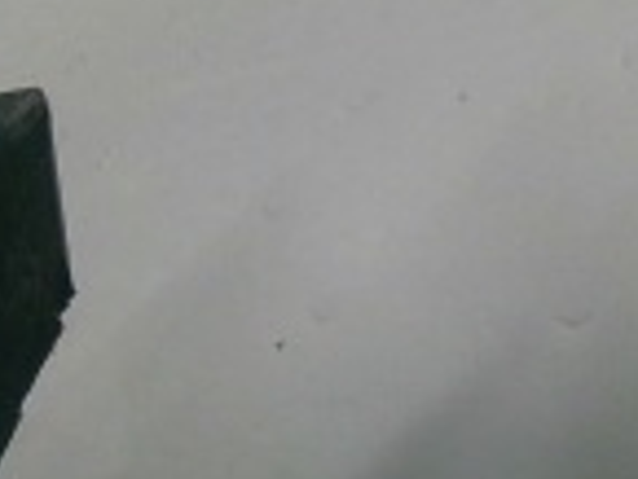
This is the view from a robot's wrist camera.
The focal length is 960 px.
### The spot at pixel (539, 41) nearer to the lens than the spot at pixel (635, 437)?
No

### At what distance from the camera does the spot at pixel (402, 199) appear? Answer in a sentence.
The scene depth at the spot at pixel (402, 199) is 14.9 cm.

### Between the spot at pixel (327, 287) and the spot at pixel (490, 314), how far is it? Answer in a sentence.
The vector from the spot at pixel (490, 314) to the spot at pixel (327, 287) has a length of 2.5 cm.

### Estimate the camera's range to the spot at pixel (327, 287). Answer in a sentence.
The distance from the camera to the spot at pixel (327, 287) is 14.4 cm.

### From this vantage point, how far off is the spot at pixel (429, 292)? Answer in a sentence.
The estimated depth of the spot at pixel (429, 292) from the camera is 13.8 cm.

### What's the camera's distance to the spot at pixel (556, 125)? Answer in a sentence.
By my estimate, the spot at pixel (556, 125) is 14.8 cm from the camera.

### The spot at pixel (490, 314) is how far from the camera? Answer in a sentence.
The z-distance from the camera to the spot at pixel (490, 314) is 13.4 cm.

